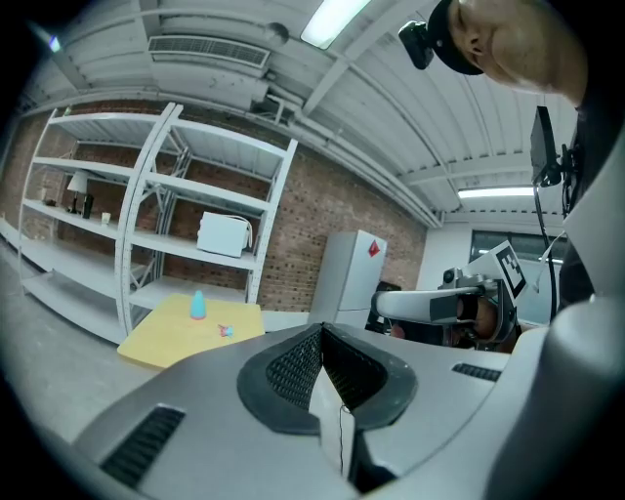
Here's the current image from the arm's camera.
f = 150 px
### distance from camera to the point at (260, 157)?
111 cm

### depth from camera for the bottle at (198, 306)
61 cm

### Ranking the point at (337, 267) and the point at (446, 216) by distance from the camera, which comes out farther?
the point at (446, 216)

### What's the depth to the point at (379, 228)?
250 cm

